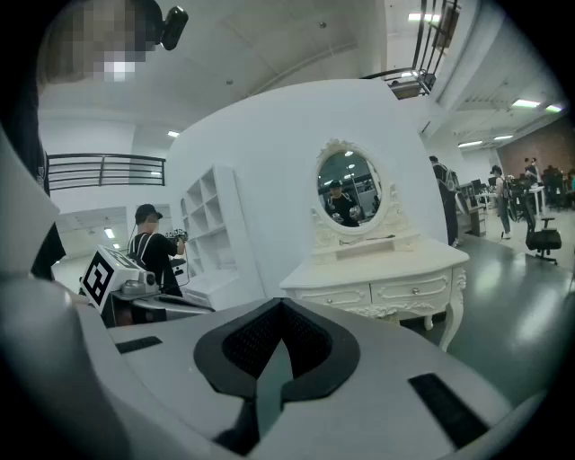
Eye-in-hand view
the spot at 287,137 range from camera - 41 inches
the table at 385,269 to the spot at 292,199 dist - 33 inches
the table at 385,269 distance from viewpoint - 22 inches
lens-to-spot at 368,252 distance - 32 inches
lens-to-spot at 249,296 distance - 46 inches
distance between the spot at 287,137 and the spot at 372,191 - 32 inches
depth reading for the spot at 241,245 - 50 inches
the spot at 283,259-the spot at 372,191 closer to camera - The spot at 372,191
